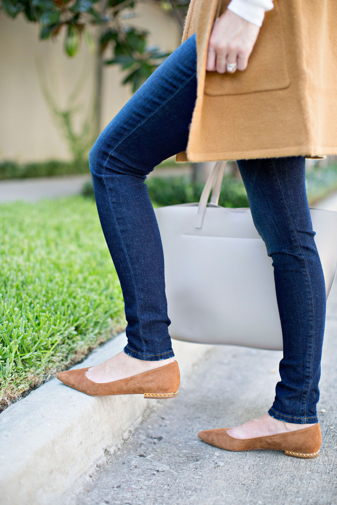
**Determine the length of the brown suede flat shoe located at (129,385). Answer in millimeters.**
251

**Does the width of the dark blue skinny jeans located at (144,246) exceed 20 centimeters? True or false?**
true

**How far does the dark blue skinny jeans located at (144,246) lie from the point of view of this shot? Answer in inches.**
52.9

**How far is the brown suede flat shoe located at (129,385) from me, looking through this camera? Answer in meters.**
1.374

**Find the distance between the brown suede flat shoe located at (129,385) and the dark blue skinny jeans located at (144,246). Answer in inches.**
11.6

